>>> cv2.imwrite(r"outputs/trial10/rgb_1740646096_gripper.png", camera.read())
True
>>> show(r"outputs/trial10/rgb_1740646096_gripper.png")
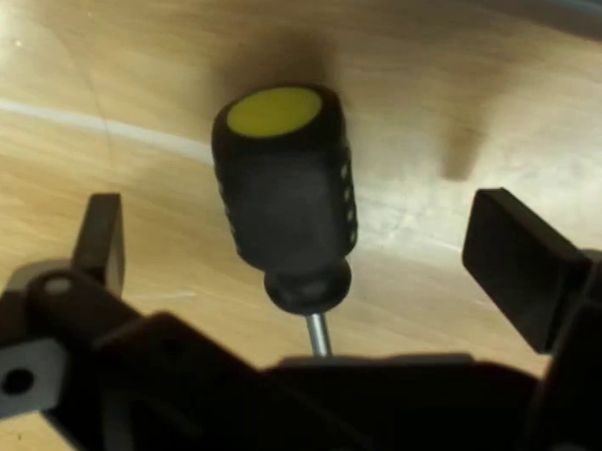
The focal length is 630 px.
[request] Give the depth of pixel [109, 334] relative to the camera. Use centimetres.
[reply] 9.3
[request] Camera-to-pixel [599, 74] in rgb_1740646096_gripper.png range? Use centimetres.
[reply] 16.3
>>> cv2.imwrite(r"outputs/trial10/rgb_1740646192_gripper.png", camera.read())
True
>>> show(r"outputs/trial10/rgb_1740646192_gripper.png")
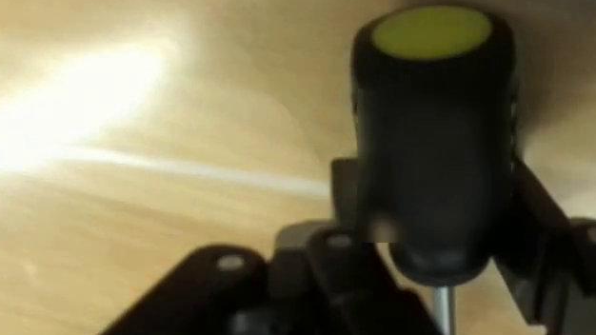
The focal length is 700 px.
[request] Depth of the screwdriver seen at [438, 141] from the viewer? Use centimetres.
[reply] 13.0
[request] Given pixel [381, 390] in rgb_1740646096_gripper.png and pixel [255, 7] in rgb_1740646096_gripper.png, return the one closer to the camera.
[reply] pixel [381, 390] in rgb_1740646096_gripper.png
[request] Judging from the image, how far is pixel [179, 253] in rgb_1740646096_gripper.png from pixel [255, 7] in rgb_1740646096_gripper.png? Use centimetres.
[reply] 8.3
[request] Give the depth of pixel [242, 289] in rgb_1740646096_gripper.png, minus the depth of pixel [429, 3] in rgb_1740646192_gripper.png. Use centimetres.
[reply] 6.0
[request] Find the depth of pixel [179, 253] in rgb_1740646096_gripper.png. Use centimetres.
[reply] 19.7
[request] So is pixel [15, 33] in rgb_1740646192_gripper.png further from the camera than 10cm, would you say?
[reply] yes
